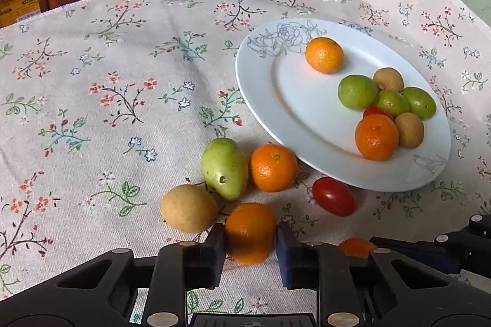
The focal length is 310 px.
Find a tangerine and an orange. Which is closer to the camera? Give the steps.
Tangerine: pixel (274, 166), depth ≈ 17.5 cm
Orange: pixel (252, 222), depth ≈ 14.1 cm
Depths: 14.1 < 17.5
Closer: orange
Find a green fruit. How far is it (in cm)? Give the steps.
Pixel: (224, 164)
Edge pixels: (224, 138), (224, 198)
Apparent span = 198 - 138 = 60 px
Physical span ≈ 3.5 cm
Depth = focal length × physical span / apparent span = 310 × 3.5 / 60 = 18.1 cm
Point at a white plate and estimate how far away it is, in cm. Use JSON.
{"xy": [293, 99], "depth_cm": 23.4}
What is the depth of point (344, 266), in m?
0.086
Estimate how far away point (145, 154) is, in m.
0.188
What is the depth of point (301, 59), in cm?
26.6
